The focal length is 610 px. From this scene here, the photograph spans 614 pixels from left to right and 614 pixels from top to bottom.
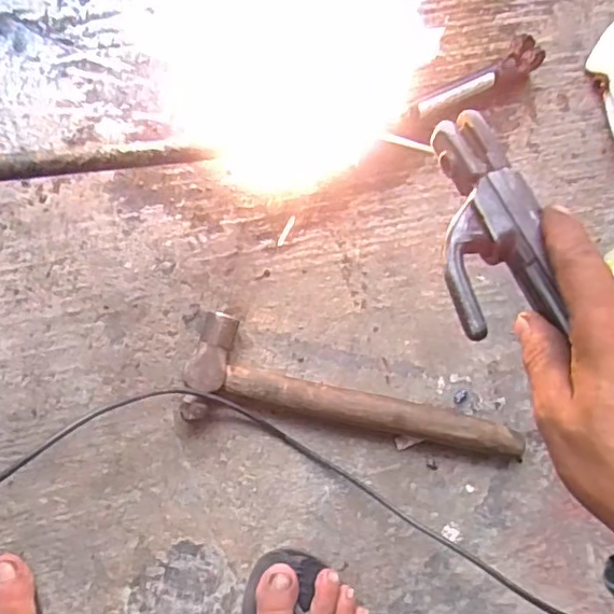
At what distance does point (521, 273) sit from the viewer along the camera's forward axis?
1.030 feet

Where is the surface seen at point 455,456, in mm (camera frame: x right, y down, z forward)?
(128, 129, 528)

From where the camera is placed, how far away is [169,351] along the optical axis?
0.503 m

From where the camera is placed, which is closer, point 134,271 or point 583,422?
point 583,422

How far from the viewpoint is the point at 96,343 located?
495 millimetres

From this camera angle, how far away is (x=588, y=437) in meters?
0.251

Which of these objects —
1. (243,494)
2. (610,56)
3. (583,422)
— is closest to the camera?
(583,422)

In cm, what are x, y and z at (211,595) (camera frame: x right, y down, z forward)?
(-7.7, 23.2, 49.1)

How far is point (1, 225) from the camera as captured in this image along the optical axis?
19.33 inches

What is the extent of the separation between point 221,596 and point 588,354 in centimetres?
36.9

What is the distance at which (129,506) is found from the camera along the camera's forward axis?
48.9 cm

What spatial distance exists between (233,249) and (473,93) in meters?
0.254

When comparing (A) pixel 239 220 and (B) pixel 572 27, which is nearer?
(A) pixel 239 220

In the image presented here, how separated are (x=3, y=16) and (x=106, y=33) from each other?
8.2 cm

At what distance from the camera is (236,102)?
0.532 metres

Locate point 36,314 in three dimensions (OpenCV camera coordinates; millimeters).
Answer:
(-217, 6, 489)

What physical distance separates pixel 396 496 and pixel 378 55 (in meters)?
0.392

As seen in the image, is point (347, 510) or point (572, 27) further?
point (572, 27)

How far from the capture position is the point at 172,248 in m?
0.509

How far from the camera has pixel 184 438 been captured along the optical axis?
500 millimetres

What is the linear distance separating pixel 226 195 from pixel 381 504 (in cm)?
29.4

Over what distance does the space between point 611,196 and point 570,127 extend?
0.076 metres

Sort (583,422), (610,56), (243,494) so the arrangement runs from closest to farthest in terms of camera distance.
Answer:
1. (583,422)
2. (243,494)
3. (610,56)
